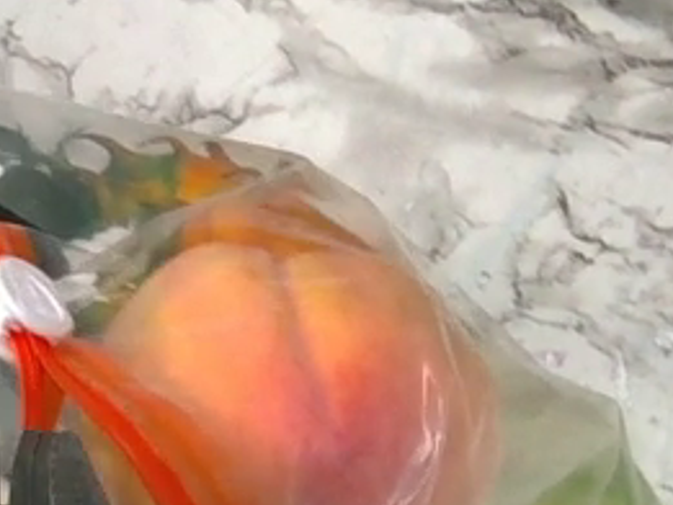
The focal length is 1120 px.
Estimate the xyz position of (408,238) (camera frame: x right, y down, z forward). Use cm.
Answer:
(2.3, -0.5, 41.8)

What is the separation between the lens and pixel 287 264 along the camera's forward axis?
0.191 meters

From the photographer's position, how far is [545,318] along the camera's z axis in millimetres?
394

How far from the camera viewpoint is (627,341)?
1.256 ft

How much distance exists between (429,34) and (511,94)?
4.3cm

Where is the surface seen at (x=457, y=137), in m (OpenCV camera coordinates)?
(0.041, -0.041, 0.429)

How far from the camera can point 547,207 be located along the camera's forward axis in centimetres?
40.8

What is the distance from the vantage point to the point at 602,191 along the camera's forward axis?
40.4cm

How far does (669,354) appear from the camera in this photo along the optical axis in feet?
1.237

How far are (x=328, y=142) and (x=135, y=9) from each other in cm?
12.4

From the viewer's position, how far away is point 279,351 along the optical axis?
0.177 metres

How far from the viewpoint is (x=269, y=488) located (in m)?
0.166

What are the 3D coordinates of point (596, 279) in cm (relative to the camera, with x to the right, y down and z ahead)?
(8.1, 1.0, 39.3)

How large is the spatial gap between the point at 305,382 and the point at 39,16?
39.4 centimetres

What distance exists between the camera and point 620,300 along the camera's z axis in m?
0.389
